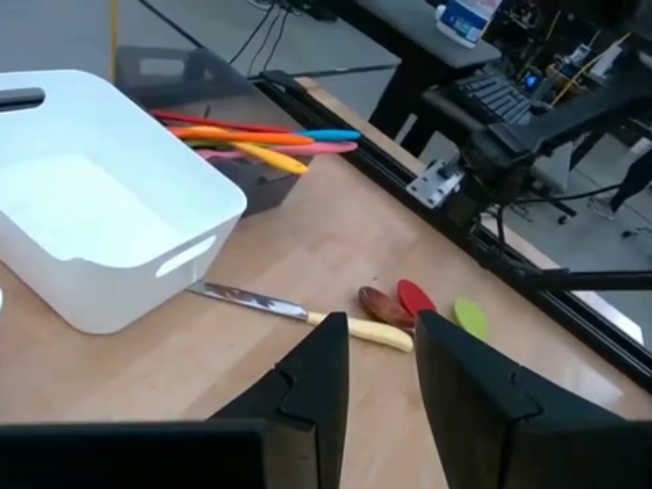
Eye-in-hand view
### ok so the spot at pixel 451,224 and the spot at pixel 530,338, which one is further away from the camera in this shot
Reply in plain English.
The spot at pixel 451,224 is the more distant one.

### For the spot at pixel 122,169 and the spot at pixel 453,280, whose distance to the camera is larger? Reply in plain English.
Probably the spot at pixel 453,280.

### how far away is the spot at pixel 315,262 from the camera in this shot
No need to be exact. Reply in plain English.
Roughly 46 centimetres.

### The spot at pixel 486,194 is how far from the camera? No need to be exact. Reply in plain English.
The spot at pixel 486,194 sits about 60 centimetres away.

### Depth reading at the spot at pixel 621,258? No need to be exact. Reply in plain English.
The spot at pixel 621,258 sits about 359 centimetres away.

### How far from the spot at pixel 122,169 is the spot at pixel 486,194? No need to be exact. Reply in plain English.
That's roughly 45 centimetres.

